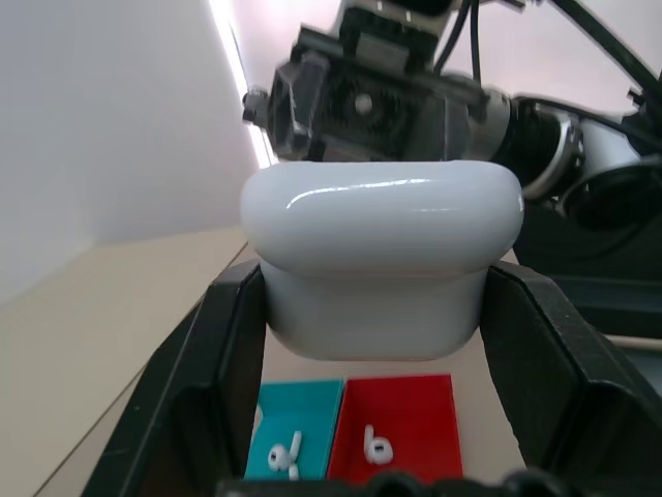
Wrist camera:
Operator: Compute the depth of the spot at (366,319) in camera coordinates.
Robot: 90 mm or so.
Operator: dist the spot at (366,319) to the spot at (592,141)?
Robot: Approximately 254 mm.
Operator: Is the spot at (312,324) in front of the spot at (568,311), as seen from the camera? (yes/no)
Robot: no
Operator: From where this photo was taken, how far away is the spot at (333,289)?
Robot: Close to 87 mm.
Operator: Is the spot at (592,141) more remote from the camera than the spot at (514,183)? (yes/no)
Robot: yes
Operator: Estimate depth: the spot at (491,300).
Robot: 88 mm from the camera.
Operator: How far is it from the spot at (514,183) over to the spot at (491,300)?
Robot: I'd say 26 mm.
